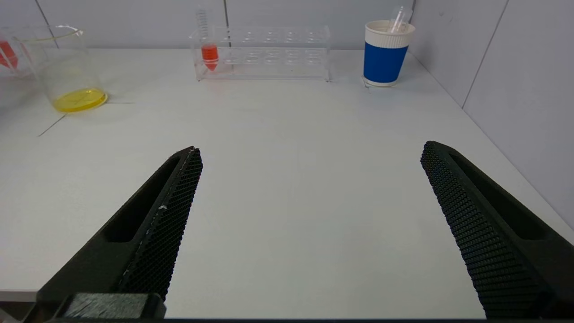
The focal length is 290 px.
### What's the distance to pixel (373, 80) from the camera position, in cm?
49.7

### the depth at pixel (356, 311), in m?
0.209

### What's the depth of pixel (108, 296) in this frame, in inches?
2.4

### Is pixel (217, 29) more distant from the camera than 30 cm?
Yep.

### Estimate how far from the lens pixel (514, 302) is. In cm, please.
6.9

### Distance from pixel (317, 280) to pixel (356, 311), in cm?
3.5

